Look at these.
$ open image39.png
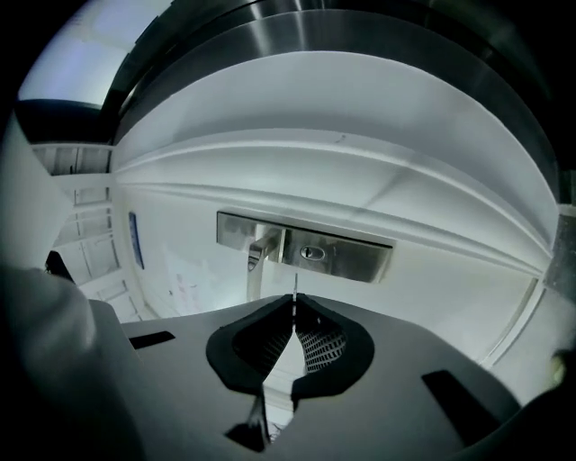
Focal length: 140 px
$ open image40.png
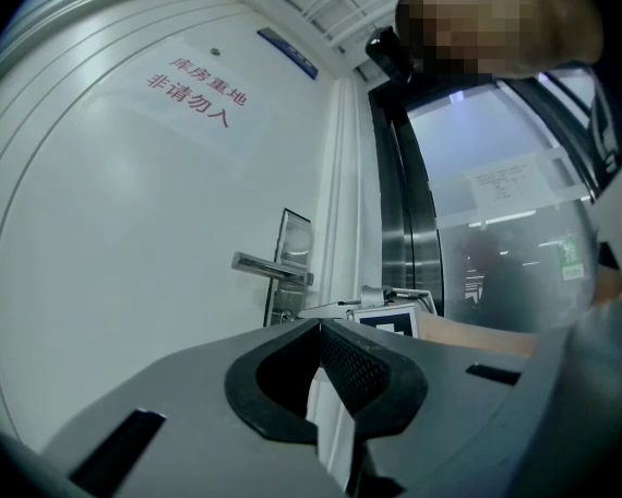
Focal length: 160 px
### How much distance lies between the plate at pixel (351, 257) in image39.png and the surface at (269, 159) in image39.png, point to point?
18.6 centimeters

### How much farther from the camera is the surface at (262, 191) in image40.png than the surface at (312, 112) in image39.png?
13.6 centimeters

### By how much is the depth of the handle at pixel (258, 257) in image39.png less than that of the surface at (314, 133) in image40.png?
22.1 centimeters

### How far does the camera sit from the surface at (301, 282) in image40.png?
25.2 centimeters

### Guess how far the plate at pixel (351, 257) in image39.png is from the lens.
20.0 centimeters

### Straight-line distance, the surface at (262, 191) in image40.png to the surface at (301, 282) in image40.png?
17.5 centimeters

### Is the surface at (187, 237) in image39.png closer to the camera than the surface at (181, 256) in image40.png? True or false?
false

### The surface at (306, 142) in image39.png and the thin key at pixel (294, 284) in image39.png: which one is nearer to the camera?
the surface at (306, 142) in image39.png

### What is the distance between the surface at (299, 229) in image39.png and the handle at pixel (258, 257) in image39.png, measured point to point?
7.6 centimeters

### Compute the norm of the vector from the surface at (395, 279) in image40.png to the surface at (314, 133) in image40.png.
51.4 centimeters

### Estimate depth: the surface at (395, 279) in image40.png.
49.9 centimeters

